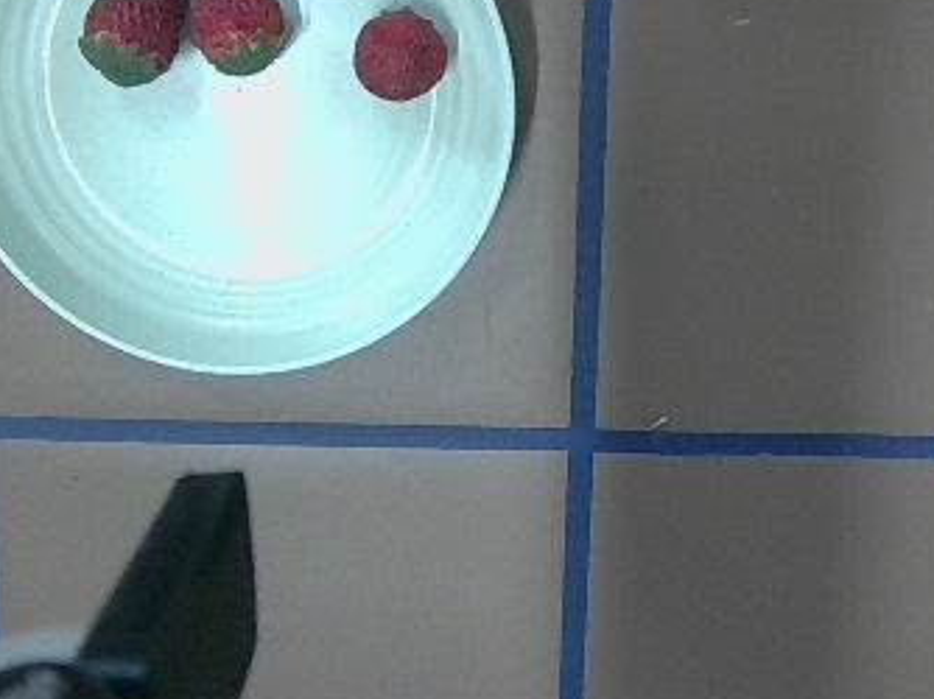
**By how much should the gripper move forward to bring its tips level with the plate seen at x=250, y=211 in cm?**
31.4 centimetres

**Horizontal alignment with the plate seen at x=250, y=211 requires moving which way, left or right?**
left

